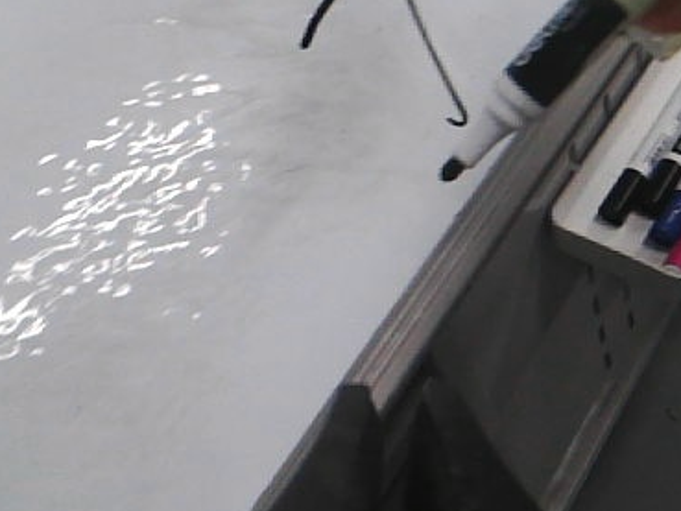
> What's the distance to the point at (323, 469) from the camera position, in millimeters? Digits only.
90
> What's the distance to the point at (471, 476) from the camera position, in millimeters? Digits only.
89
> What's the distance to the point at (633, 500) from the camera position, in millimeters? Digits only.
1086
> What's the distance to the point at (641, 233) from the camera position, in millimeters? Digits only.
497
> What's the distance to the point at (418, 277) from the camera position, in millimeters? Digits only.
330
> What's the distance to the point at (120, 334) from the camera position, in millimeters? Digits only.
287
